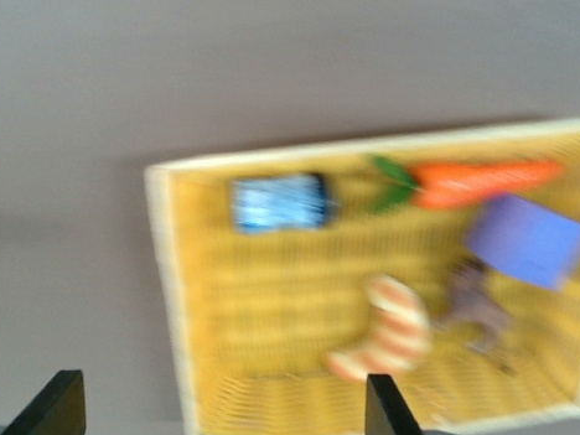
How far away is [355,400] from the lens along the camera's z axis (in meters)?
0.488

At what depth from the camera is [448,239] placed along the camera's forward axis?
0.471 metres

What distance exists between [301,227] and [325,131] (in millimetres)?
89

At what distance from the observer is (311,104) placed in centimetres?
41.1

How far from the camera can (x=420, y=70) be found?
415 mm

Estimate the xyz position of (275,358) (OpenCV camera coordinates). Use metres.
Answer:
(-0.015, 0.144, 0.490)

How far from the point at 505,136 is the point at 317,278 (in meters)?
0.203

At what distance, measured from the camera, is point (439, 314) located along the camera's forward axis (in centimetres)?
49.5

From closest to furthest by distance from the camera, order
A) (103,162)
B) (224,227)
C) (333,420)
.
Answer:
(103,162)
(224,227)
(333,420)

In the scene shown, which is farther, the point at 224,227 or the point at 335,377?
the point at 335,377

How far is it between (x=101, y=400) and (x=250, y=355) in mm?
160

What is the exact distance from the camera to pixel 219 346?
474 mm

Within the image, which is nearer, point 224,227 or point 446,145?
point 446,145

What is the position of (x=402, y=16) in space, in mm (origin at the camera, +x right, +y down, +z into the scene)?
(92, -166, 399)

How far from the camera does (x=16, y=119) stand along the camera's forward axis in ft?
1.244

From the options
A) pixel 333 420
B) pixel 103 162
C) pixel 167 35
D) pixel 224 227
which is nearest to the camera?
pixel 167 35

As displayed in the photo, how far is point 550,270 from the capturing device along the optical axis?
1.399 ft

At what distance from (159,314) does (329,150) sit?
23.1 cm

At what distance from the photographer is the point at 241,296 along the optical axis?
0.459 metres

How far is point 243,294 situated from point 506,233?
0.791 feet

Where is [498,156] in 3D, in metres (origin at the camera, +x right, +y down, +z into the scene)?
(0.182, -0.053, 0.429)

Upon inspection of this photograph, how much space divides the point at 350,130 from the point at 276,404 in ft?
0.910

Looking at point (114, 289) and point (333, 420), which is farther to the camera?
point (333, 420)
